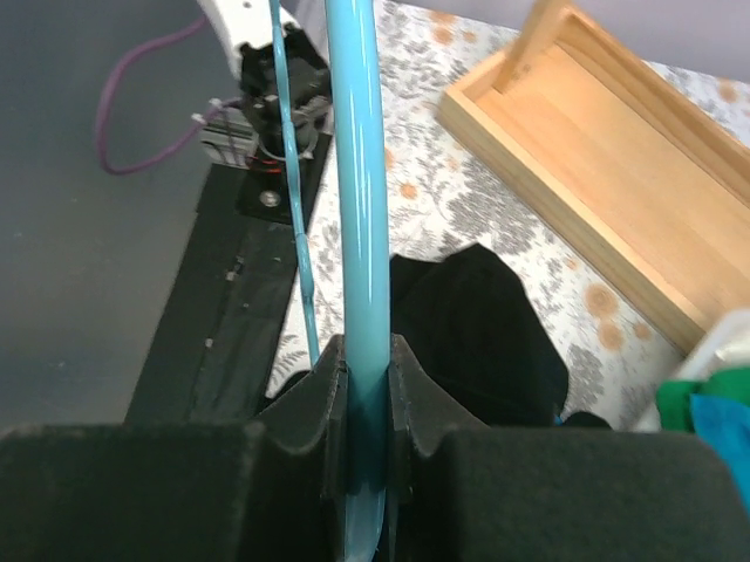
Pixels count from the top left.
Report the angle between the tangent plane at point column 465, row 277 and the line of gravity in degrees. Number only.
63
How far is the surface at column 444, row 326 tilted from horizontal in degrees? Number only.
25
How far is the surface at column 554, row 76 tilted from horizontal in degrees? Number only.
1
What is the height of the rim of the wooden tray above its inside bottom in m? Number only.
0.05
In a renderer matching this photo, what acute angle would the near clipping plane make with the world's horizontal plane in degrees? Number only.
20
